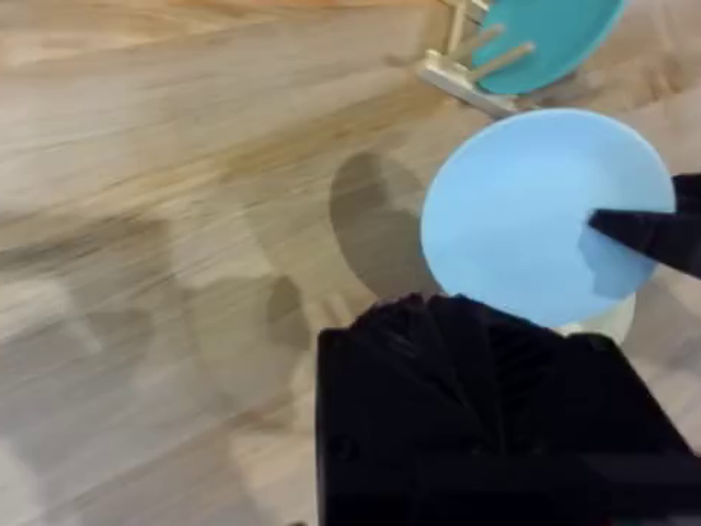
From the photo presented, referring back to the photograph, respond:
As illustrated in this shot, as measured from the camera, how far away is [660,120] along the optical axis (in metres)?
0.549

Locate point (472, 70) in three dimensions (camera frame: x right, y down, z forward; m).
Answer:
(0.088, -0.141, 0.401)

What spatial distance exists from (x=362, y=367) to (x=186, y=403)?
0.619ft

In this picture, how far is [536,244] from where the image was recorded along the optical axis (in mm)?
284

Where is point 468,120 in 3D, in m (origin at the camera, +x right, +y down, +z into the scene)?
(0.091, -0.111, 0.427)

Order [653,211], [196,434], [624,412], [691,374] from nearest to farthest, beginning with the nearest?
[624,412] → [653,211] → [196,434] → [691,374]

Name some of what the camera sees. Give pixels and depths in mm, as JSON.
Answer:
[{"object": "teal plate", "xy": [548, 35], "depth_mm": 372}, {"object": "blue plate", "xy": [527, 205], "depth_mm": 278}, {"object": "dish rack", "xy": [462, 73], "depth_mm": 406}]

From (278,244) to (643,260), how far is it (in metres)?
0.202

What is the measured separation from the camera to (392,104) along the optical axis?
1.285 feet

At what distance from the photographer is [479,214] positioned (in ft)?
0.924

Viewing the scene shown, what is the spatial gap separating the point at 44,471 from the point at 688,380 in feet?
1.837

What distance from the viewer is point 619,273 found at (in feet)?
0.929

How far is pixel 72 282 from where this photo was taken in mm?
280

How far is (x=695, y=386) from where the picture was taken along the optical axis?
1.803 ft

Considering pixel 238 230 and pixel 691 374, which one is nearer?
pixel 238 230

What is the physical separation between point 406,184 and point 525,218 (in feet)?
0.419

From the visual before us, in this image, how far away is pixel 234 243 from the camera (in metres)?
0.326

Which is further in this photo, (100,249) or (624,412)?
(100,249)
